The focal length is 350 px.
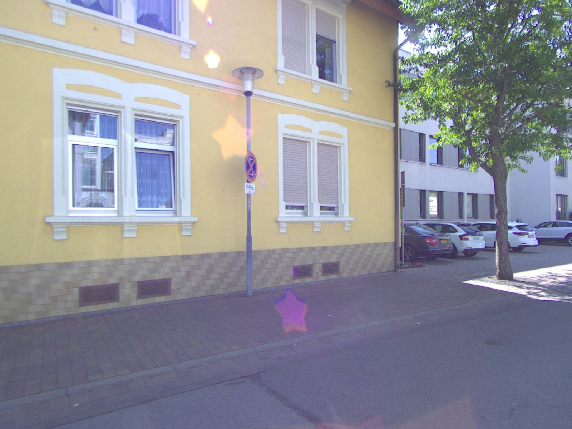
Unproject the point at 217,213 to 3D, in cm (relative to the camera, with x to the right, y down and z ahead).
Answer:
(-142, -1, 726)

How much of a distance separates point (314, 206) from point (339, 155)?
5.48ft

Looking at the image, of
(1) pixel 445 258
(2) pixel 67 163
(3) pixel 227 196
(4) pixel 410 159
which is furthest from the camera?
(4) pixel 410 159

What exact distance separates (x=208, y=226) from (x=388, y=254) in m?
5.83

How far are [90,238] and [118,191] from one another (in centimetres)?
93

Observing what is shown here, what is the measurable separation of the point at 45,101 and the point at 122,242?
8.11ft

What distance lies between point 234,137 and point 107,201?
9.26 feet

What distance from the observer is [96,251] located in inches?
231

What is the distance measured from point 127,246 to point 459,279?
24.5 ft

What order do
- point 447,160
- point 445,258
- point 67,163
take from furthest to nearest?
point 447,160
point 445,258
point 67,163

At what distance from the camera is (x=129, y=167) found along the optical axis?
626cm

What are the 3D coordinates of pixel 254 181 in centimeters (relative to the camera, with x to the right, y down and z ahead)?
(-71, -71, 777)

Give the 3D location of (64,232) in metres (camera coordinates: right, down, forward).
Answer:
(-3.61, 0.29, 5.61)

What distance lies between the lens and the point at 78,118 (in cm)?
626

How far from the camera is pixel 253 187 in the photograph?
7.41m

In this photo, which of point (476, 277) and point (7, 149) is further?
point (476, 277)

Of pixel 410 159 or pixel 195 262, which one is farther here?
pixel 410 159

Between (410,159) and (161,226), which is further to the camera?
(410,159)

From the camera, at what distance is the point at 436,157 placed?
22.8 metres

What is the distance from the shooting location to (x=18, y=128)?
524 cm

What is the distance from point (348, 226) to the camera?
9.58 m

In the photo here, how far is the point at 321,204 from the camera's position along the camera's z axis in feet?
31.2

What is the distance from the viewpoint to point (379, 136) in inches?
411
